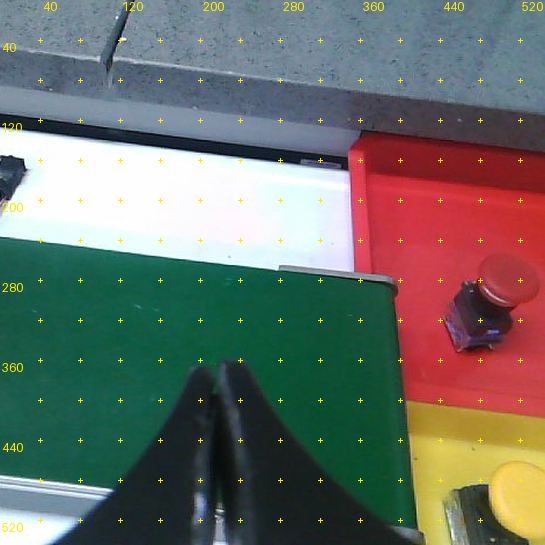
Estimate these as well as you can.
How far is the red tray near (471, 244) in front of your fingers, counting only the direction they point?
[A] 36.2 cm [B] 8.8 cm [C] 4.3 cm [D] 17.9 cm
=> A
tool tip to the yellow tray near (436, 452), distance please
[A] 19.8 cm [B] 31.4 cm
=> B
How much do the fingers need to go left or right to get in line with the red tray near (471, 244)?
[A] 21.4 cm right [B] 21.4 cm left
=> A
